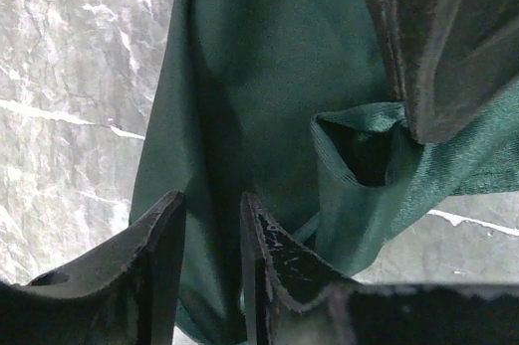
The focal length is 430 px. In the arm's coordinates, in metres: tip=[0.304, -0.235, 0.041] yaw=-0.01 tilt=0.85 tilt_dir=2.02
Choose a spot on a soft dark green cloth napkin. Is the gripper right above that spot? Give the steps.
Soft dark green cloth napkin: pixel (278, 124)
Spot straight below the gripper: (238, 187)
Error right in the picture ≈ 0.016 m
Error up in the picture ≈ 0.025 m
Picture right, in the arm's axes = (cos(yaw), sin(yaw)) = (cos(-0.01), sin(-0.01)) = (1.000, -0.010)
Picture up, in the arm's axes = (-sin(yaw), cos(yaw)) = (0.010, 1.000)
Move = error right * picture right + error up * picture up = 0.016 * (1.000, -0.010) + 0.025 * (0.010, 1.000) = (0.016, 0.025) m
New position = tip + move = (0.304, -0.235) + (0.016, 0.025) = (0.320, -0.210) m
Distance to move = sqrt(0.016^2 + 0.025^2) = 0.030 m
Lined up (within 0.02 m)? 0.030 >= 0.02, so no
